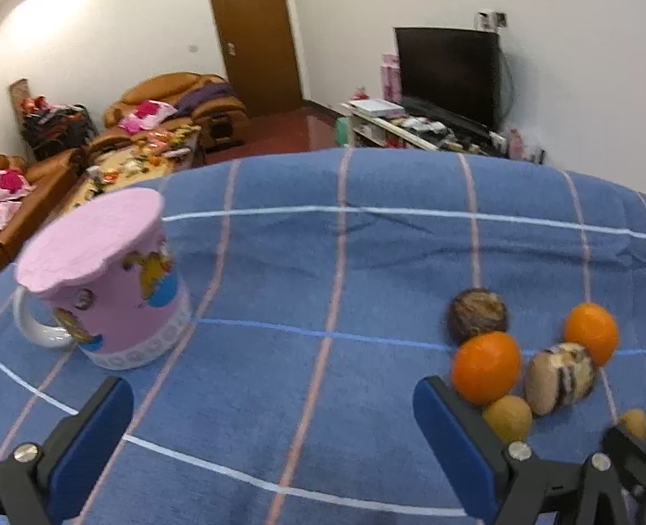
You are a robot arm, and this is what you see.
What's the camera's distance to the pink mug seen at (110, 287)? The pink mug seen at (110, 287) has a depth from the camera of 0.145 m.
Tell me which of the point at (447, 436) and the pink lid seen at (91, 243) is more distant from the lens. Out of the point at (447, 436) and the pink lid seen at (91, 243), the one further from the camera is the pink lid seen at (91, 243).
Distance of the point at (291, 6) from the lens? Looking through the camera, the point at (291, 6) is about 3.239 m away.
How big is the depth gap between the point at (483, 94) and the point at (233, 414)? From the viewpoint, the point at (483, 94) is farther than the point at (233, 414) by approximately 1.076 m.
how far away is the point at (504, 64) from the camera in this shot The z-distance from the camera to the point at (504, 64) is 1.155 m.
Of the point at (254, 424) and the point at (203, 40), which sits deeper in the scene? In terms of distance to the camera, between the point at (254, 424) and the point at (203, 40) the larger belongs to the point at (203, 40).
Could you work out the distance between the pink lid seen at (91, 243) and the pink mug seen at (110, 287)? The direct distance between the pink lid seen at (91, 243) and the pink mug seen at (110, 287) works out to 0.028 m.
